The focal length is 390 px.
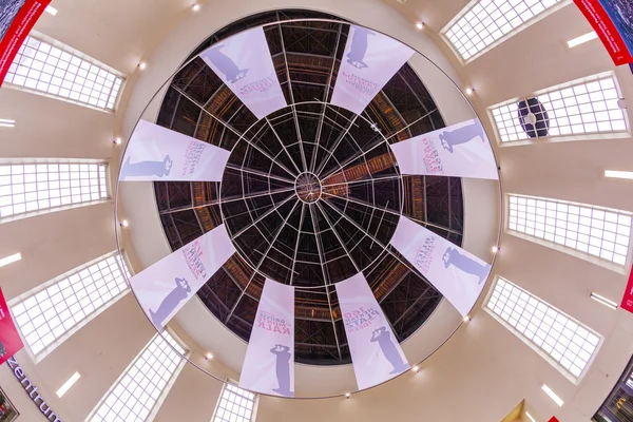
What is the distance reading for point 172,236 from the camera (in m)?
22.2

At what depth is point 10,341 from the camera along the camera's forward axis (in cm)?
1368

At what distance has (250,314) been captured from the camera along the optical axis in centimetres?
2414

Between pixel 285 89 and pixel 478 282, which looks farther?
pixel 285 89

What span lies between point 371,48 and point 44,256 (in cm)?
1572

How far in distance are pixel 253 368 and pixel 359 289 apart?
5.98 meters

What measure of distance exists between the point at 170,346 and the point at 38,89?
12.6m

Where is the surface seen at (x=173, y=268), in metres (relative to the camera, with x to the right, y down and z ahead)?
(-6.27, 2.52, 17.27)

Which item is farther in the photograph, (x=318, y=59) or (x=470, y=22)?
(x=318, y=59)

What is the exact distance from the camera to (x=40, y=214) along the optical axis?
15938mm

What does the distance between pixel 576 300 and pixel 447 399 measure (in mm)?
8190

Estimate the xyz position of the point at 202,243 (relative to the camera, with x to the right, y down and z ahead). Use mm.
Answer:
(-5286, 1486, 18188)

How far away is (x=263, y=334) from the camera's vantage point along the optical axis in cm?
1833

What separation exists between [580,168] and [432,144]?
560cm

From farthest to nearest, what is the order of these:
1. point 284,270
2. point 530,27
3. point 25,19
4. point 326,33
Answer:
1. point 284,270
2. point 326,33
3. point 530,27
4. point 25,19

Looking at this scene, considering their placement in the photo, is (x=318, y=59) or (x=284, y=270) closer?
(x=318, y=59)

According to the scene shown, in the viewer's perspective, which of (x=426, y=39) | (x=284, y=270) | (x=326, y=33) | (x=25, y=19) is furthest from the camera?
(x=284, y=270)

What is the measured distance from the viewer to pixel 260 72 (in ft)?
52.9

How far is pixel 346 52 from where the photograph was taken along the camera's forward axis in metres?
15.8

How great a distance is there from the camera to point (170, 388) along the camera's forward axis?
1931cm

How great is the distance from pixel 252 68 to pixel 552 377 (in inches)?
713

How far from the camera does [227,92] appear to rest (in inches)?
855

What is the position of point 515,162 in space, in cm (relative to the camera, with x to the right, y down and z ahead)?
(877, -212, 1738)
